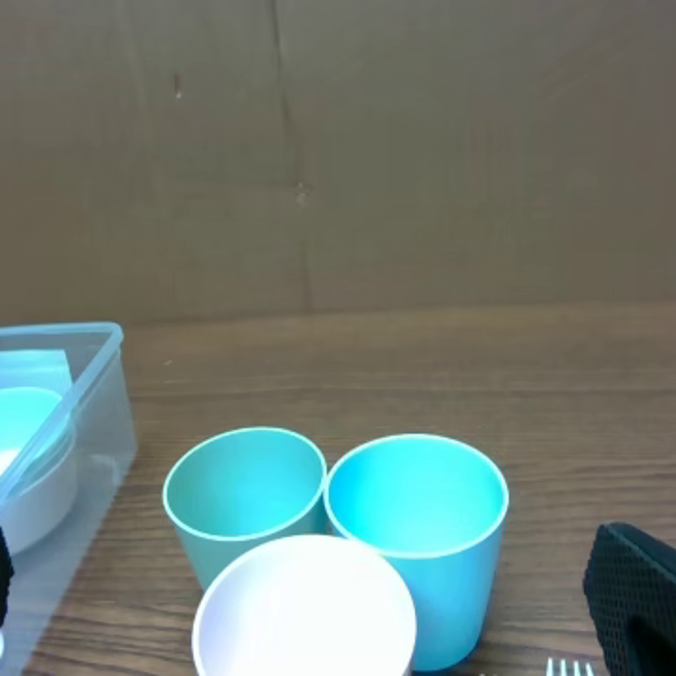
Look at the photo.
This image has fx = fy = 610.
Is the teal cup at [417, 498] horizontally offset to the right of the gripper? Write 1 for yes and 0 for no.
1

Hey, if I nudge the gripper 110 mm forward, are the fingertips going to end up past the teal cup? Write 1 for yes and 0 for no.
0

